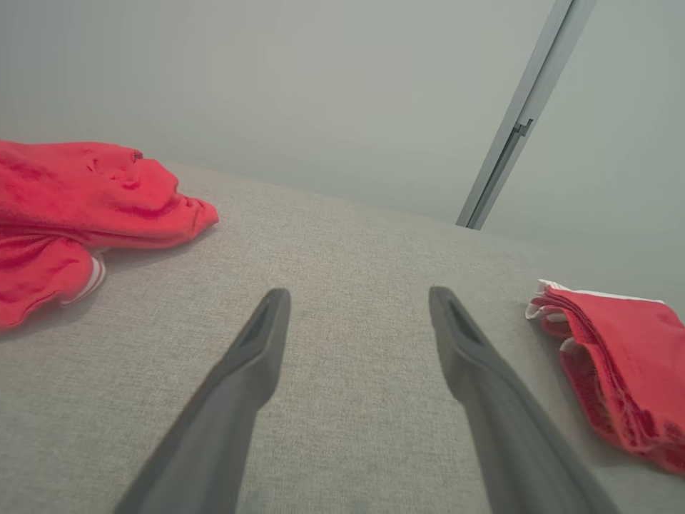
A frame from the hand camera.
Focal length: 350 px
From the camera, how far is pixel (681, 468), in centimetres? 19.7
Compared to the crumpled garment @ (45, 192), how much farther from the lens is pixel (301, 85), in centimetres? 41.2
please estimate depth for pixel (85, 368)
[centimetres] 18.7
Give me the range from the camera to pixel (429, 203). [centimetres] 75.9
Quick check: how far is pixel (317, 349) from the crumpled garment @ (45, 192), in centimetres? 18.6
From the camera, how far is pixel (317, 349), in centimetres? 22.5
